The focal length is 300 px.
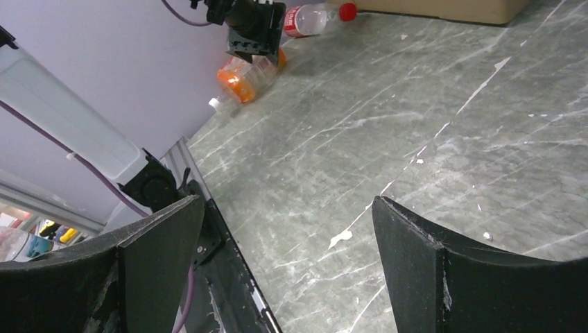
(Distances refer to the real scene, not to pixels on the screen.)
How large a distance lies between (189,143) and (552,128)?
0.68m

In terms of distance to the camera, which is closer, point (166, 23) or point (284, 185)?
point (284, 185)

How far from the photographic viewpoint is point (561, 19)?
0.36m

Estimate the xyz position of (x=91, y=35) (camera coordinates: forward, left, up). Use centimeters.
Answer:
(58.3, 40.8, 25.4)

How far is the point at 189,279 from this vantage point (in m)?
0.46

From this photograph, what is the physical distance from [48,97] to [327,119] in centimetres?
37.2

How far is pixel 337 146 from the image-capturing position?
1.482ft

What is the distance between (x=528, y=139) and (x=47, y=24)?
0.78 metres

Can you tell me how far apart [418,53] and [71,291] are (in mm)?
509

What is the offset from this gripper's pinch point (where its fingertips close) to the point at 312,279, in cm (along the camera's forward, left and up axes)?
(20.7, -2.1, -11.6)

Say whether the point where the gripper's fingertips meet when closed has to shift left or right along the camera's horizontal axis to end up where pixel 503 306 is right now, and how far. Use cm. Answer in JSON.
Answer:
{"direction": "right", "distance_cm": 4.4}

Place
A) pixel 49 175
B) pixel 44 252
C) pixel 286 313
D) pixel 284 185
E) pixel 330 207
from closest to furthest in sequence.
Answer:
1. pixel 286 313
2. pixel 330 207
3. pixel 284 185
4. pixel 44 252
5. pixel 49 175

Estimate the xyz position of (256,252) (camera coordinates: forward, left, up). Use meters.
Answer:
(0.426, 0.061, -0.124)

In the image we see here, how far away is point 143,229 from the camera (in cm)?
9.7

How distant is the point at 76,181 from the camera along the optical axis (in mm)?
691

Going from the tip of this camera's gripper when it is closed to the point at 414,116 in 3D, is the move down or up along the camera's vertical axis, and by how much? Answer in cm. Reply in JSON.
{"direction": "up", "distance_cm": 8.4}

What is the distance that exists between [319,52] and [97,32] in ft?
1.45

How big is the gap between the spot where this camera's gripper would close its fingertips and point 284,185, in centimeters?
32.0

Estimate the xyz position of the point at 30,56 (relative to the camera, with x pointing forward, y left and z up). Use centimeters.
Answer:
(33.3, 30.2, 12.2)

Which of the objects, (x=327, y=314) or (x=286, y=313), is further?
(x=286, y=313)

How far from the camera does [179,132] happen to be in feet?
2.48

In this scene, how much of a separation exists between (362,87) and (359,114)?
59mm

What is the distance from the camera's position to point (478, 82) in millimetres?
379

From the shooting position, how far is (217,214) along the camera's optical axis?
518mm

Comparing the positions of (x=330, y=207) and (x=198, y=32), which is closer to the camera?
(x=330, y=207)

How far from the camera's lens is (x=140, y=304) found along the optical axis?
0.302 ft

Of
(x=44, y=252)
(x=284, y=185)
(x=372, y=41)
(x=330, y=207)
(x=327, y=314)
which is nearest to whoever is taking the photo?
(x=327, y=314)
